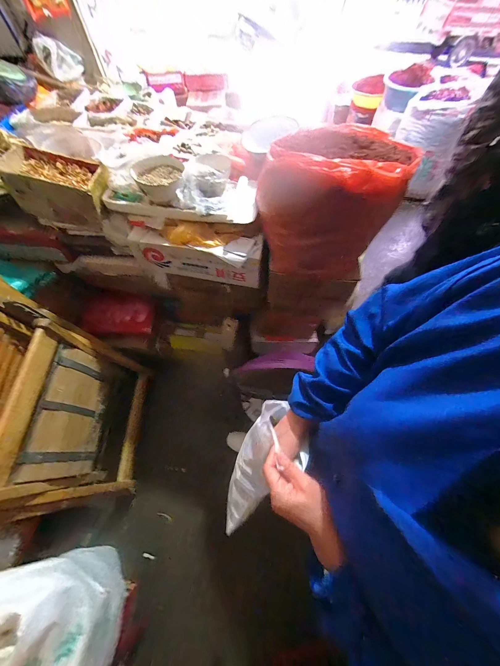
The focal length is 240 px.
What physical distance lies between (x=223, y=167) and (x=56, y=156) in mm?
477

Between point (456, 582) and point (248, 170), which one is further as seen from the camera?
point (248, 170)

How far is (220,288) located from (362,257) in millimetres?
461

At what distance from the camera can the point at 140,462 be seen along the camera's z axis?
42.65 inches

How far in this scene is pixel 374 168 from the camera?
46.1 centimetres

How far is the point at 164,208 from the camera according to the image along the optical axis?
699 mm

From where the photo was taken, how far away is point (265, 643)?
1041 millimetres

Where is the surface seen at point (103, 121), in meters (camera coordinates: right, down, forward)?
(-0.628, -0.910, 1.019)

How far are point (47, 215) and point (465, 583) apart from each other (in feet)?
3.452

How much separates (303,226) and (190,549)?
142.6 cm

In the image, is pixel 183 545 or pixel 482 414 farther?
pixel 183 545

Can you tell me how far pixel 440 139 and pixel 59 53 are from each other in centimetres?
200.8

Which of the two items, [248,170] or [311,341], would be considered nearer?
[248,170]

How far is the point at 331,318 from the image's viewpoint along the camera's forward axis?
136.4 centimetres

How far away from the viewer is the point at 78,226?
732 mm

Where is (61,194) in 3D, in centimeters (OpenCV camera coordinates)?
(-51.9, -38.1, 65.3)

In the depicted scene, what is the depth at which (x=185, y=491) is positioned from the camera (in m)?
1.147

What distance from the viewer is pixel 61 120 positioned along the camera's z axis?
1026 mm

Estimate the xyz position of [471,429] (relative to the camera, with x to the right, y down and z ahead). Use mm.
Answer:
(167, 73, 179)

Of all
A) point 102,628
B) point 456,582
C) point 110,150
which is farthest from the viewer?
point 110,150

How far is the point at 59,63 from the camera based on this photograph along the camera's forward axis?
1132 millimetres

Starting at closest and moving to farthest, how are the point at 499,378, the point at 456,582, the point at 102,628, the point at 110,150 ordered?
the point at 456,582 < the point at 499,378 < the point at 102,628 < the point at 110,150

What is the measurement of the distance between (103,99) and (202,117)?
0.460 metres
